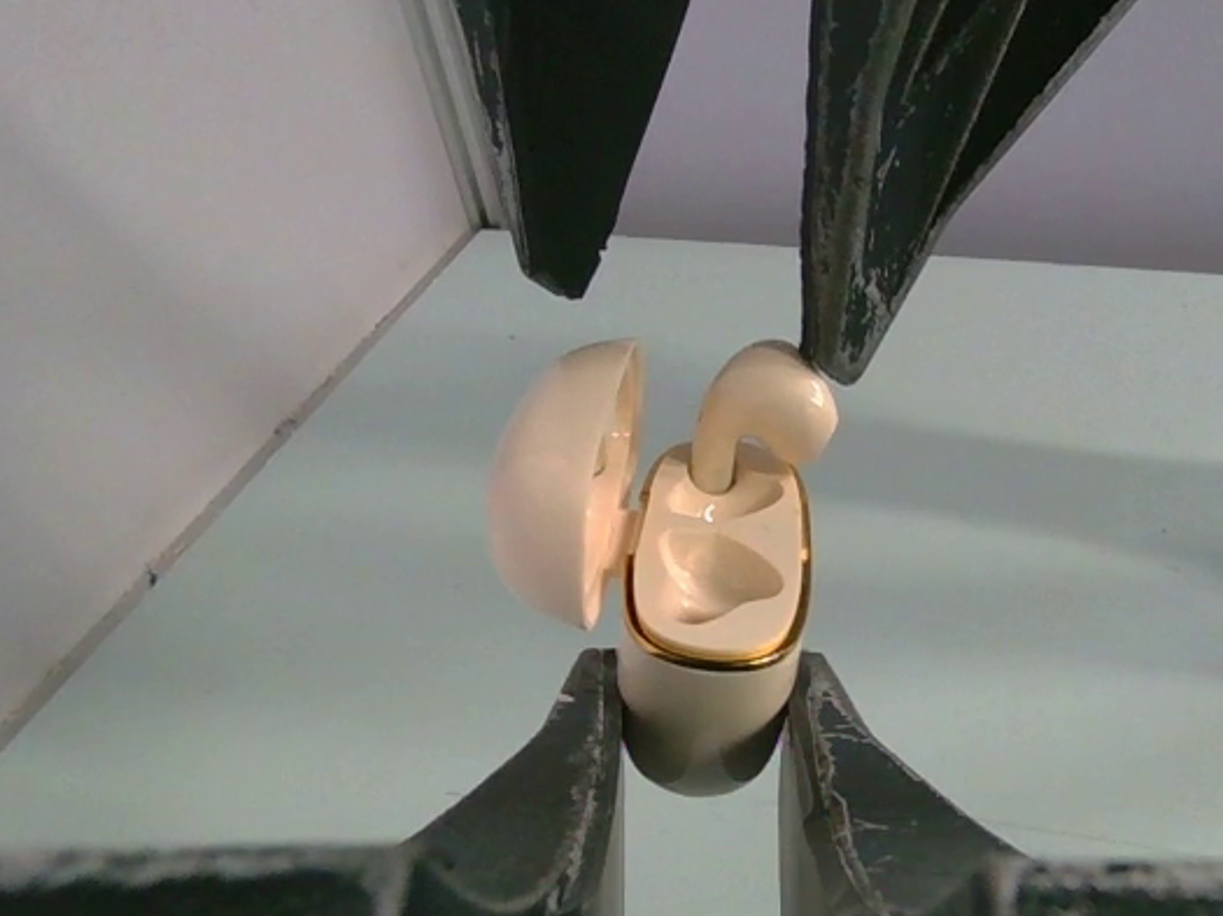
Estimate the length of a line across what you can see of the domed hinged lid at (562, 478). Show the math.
Actual size ≈ 1.6 cm
Edges: (491, 468), (627, 487)
Size in pixels = sqrt((627 - 491)^2 + (487 - 468)^2) = 137 px
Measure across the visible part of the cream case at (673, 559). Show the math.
Actual size ≈ 3.9 cm
Edges: (489, 532), (809, 579)
Size in pixels = sqrt((809 - 489)^2 + (579 - 532)^2) = 323 px
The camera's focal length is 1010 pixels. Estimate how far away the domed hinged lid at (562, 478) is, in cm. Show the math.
Depth = focal length * actual size / size in pixels = 1010 * 1.6 / 137 = 11.8 cm
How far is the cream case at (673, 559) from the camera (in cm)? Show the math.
Depth = focal length * actual size / size in pixels = 1010 * 3.9 / 323 = 12.2 cm
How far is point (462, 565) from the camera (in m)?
0.54
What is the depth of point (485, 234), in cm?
80.3
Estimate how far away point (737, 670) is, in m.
0.12
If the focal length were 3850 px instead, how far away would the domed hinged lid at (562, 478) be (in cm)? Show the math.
Depth = focal length * actual size / size in pixels = 3850 * 1.6 / 137 = 45.0 cm
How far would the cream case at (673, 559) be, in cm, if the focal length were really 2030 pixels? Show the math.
Depth = focal length * actual size / size in pixels = 2030 * 3.9 / 323 = 24.5 cm
